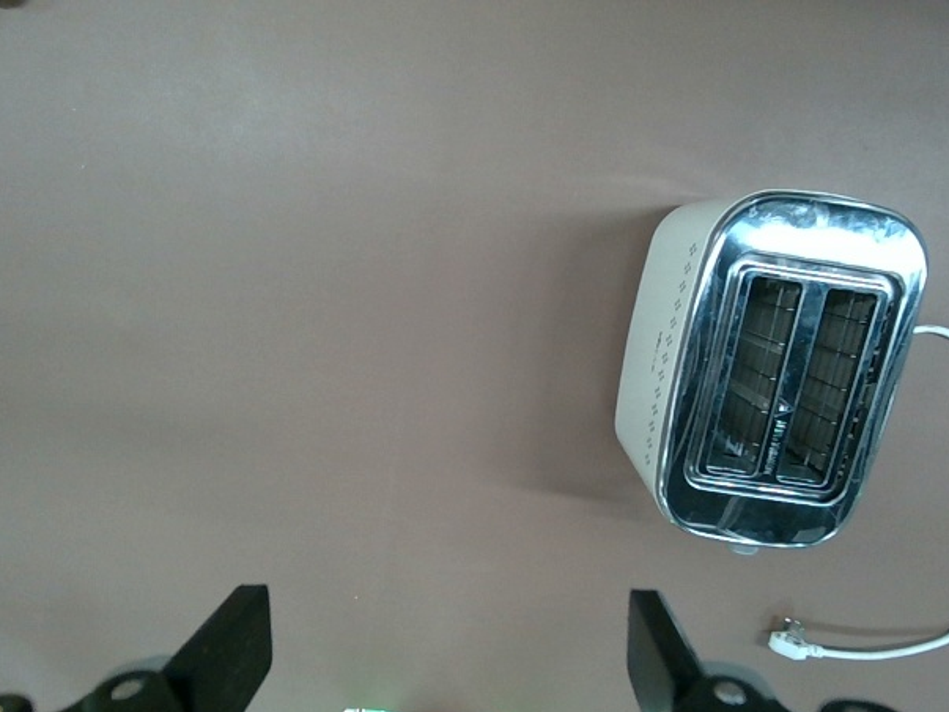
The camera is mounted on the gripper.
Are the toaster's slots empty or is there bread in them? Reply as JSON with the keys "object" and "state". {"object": "toaster slots", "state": "empty"}
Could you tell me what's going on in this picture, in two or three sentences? A two-slot toaster with pale sides and a shiny metal top stands on a plain greyish-brown surface, seen from above. A white cord with a plug on its end lies nearby at the right. Two dark gripper fingers reach in from the bottom edge of the view.
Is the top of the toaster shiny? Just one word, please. Yes
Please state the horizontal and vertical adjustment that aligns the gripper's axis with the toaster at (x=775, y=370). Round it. right: 8 inches, then up: 1 inch
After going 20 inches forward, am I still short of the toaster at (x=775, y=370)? nope
